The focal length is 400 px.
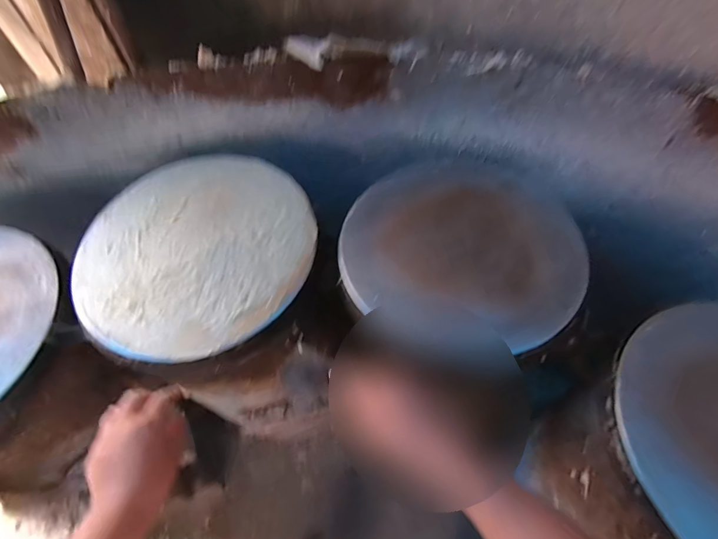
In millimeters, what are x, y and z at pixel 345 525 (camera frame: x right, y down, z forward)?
(-42, 772, 1194)

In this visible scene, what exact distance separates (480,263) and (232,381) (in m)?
0.441

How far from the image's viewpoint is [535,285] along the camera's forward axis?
57.2cm

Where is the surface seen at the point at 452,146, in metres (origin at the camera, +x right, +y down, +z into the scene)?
(0.197, -0.258, 0.831)

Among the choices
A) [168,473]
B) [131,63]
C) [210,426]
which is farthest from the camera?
[210,426]

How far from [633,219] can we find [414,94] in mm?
513

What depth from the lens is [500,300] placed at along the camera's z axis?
568mm

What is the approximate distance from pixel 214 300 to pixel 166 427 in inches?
8.27

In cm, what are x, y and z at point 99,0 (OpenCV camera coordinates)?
(-46.8, -48.5, 71.5)

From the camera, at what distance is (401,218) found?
66.6cm

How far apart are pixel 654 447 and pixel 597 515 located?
16.0 cm

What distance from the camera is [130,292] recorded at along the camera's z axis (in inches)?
23.33

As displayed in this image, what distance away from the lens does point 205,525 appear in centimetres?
117.4

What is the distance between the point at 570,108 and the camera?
2.348 ft

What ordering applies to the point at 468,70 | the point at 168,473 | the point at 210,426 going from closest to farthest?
the point at 168,473, the point at 468,70, the point at 210,426

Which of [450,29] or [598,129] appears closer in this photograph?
[598,129]

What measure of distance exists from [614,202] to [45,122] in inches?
43.09

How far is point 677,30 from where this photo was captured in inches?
26.24

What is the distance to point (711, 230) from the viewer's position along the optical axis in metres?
0.765

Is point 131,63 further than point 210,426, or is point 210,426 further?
point 210,426

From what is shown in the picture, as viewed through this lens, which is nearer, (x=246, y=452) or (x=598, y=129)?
(x=598, y=129)

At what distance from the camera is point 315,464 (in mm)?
1261

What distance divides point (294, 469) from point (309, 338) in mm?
672
